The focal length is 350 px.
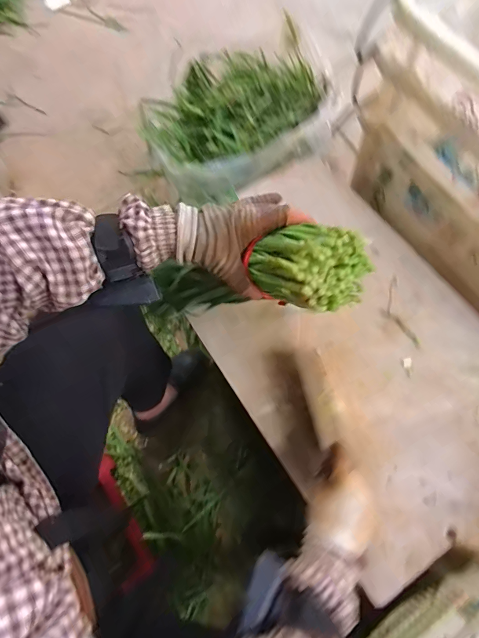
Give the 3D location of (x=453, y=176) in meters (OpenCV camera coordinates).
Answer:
(0.372, -0.247, 0.594)

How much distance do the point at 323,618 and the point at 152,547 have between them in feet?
1.692

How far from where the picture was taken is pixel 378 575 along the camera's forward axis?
0.462 m

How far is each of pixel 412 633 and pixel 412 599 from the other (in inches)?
2.00

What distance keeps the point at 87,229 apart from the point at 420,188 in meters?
0.625

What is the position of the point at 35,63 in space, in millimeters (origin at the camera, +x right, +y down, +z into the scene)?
(-745, -938, 1305)

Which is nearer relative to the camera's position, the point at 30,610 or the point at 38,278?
the point at 30,610

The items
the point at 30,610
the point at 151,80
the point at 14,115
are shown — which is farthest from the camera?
the point at 151,80

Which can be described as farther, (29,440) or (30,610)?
(29,440)

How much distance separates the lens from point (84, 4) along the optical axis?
1455 mm

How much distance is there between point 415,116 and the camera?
0.604 metres

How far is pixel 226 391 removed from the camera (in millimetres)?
835

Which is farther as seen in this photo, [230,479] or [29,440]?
[230,479]

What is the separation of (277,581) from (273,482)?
432 millimetres

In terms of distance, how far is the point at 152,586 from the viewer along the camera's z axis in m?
0.694

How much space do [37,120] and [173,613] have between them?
5.033 feet

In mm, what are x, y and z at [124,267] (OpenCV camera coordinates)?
(-119, -53, 365)

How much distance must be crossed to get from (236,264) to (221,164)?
522mm

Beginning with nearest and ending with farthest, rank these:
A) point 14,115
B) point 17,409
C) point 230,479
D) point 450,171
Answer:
point 17,409 < point 450,171 < point 230,479 < point 14,115

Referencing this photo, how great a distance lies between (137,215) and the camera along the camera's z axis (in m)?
0.336

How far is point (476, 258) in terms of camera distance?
0.629m

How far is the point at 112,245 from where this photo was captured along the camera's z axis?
33.4 cm

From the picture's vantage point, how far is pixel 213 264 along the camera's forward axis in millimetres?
366
